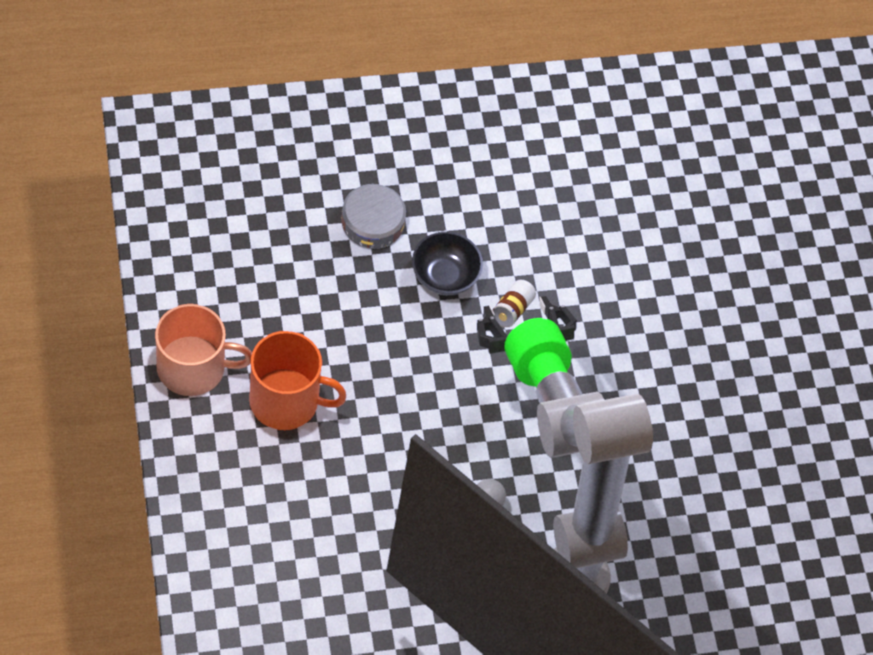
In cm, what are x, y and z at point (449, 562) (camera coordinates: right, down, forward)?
(1.5, 26.2, 254.5)

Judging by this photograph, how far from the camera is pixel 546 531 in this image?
2.867m

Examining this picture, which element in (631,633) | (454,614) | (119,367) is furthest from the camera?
(119,367)

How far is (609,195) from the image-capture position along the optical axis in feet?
10.222

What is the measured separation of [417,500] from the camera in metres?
2.489

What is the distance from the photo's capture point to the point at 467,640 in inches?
105.08

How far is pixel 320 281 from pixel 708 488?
1.887ft

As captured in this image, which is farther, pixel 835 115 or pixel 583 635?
pixel 835 115

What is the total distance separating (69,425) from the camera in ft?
12.109

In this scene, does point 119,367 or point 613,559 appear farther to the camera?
point 119,367

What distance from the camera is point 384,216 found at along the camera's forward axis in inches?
119.15

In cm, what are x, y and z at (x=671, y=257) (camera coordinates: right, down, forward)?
(31.7, -9.4, 307.7)

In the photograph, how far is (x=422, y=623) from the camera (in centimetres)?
279.3

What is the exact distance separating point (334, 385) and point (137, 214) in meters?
0.400

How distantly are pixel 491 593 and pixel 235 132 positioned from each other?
880mm

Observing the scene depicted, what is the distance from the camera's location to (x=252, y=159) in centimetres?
309.1

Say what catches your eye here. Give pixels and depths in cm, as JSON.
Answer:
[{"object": "can", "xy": [373, 216], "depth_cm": 302.5}]

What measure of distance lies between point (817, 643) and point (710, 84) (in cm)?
83.8
